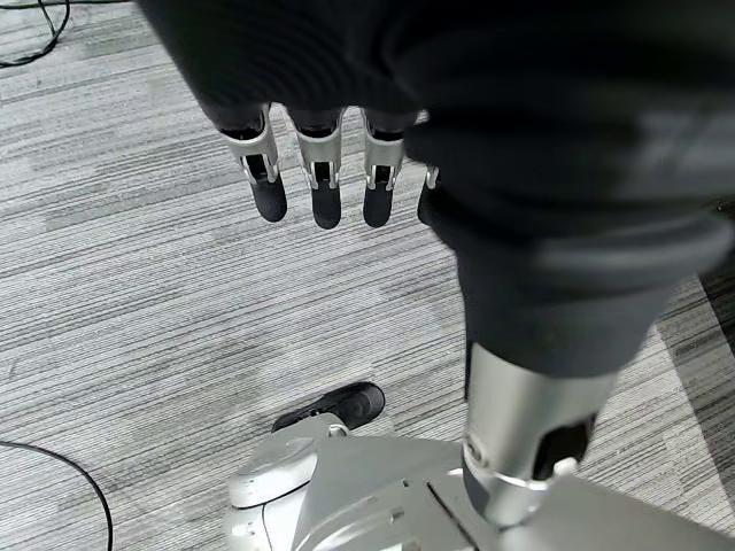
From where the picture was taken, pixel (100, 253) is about 587 millimeters away.
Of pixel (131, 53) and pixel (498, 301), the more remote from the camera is pixel (131, 53).
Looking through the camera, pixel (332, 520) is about 180 millimeters away.
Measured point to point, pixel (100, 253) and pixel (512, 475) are 699 millimeters apart.
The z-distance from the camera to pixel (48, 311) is 561 millimeters.
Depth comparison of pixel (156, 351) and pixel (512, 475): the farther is pixel (156, 351).
